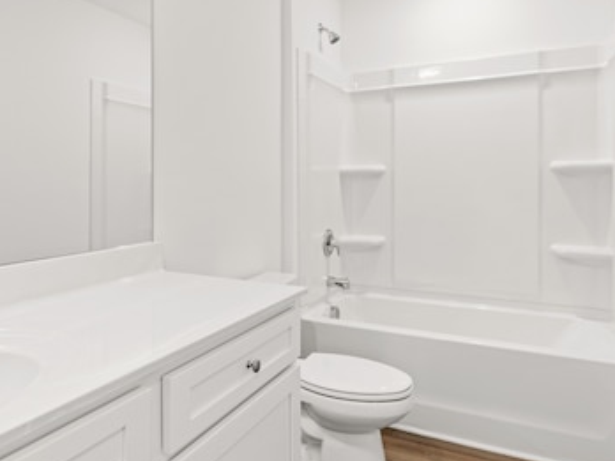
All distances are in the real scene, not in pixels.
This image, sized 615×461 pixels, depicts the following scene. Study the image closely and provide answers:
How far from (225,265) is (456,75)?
1.92 metres

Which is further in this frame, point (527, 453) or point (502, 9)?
point (502, 9)

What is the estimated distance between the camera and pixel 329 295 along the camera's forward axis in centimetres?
308

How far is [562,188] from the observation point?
9.36ft

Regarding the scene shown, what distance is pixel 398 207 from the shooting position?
324 cm

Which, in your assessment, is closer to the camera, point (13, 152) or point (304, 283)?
point (13, 152)

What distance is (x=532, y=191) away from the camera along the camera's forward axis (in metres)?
2.92

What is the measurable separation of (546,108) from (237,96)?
1.83m

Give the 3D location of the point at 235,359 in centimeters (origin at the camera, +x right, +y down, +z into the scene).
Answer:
(-17, 29, 112)

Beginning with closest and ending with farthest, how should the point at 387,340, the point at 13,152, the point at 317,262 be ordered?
the point at 13,152 → the point at 387,340 → the point at 317,262

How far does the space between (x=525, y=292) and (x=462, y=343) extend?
84 centimetres

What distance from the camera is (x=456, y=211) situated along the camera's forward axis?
310 cm

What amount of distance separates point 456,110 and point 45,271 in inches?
101

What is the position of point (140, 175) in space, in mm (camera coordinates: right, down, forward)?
(-575, -189, 1601)

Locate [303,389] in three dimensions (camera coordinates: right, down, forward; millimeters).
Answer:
(-28, 617, 1952)

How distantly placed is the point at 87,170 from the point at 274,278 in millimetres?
1114

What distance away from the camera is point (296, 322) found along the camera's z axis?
4.60 ft

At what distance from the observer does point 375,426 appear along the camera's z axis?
1.90 meters

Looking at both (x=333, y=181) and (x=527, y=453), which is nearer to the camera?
(x=527, y=453)

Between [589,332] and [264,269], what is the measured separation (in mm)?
1645

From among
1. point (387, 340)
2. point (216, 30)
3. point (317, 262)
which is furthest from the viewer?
point (317, 262)

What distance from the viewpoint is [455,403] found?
240cm

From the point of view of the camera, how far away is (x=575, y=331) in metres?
2.65
